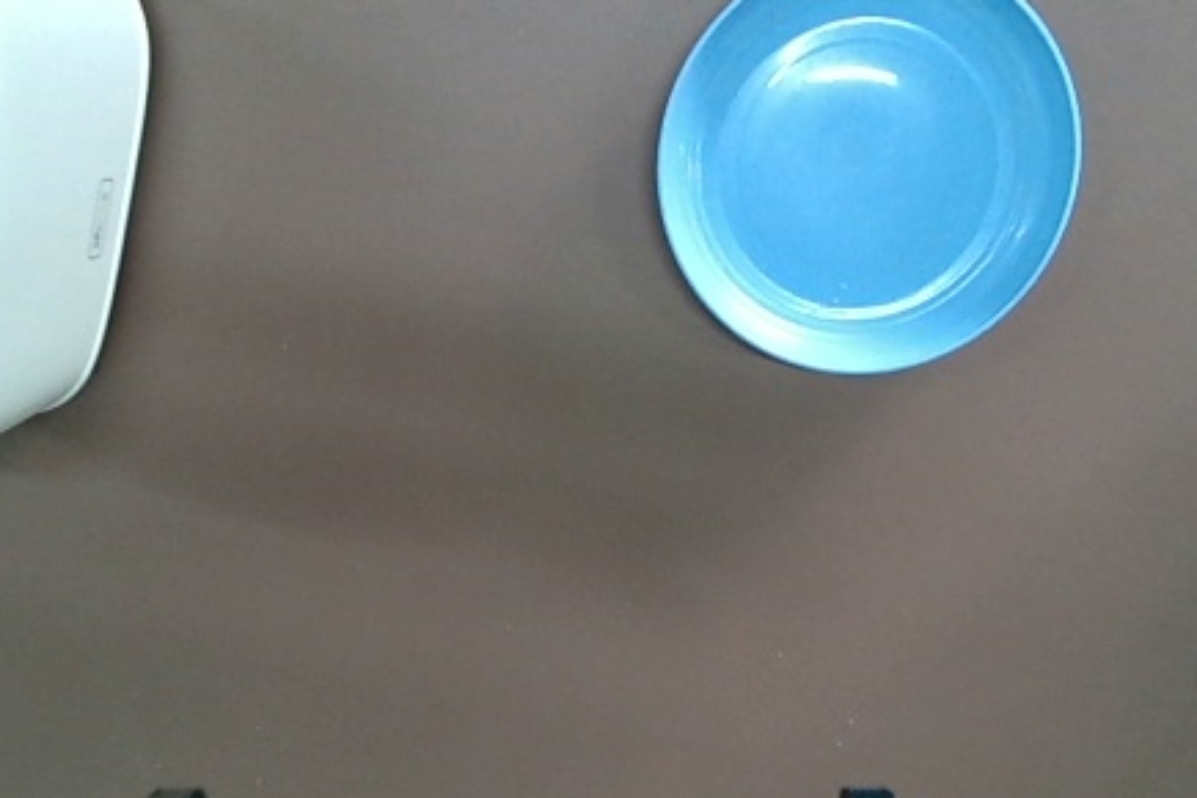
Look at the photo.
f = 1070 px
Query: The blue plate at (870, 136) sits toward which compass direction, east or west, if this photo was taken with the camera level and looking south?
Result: west
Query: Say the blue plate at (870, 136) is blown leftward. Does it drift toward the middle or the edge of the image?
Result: the middle
